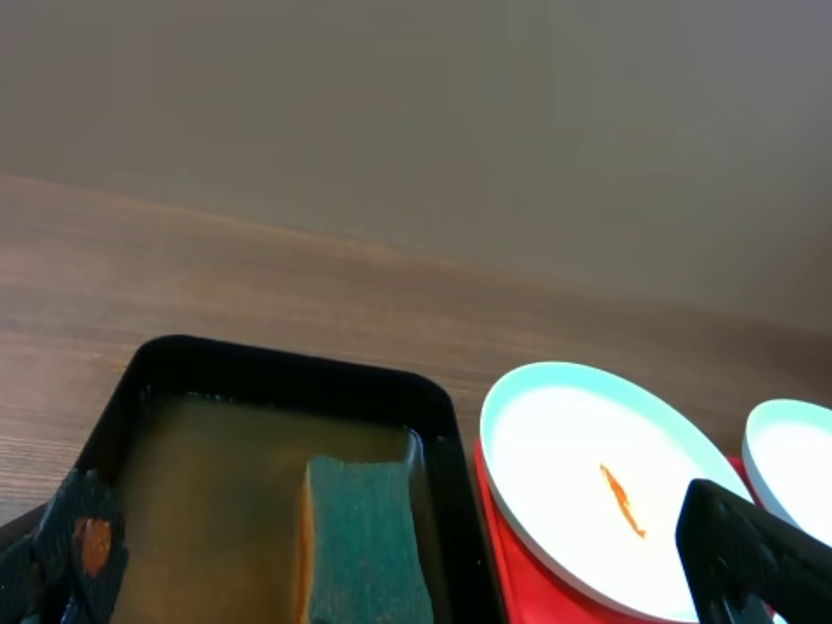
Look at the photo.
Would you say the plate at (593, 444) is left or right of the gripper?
right

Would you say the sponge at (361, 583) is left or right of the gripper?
left

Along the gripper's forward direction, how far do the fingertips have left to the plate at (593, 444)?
about 23.4 cm

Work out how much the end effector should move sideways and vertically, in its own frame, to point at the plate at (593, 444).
right 13.1 cm; down 17.6 cm

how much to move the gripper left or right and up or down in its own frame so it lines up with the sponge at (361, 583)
left 1.6 cm; down 13.5 cm

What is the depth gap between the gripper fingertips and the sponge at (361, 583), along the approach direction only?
about 9.3 cm

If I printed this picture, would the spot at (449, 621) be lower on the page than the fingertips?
yes

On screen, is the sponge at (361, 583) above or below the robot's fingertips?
below

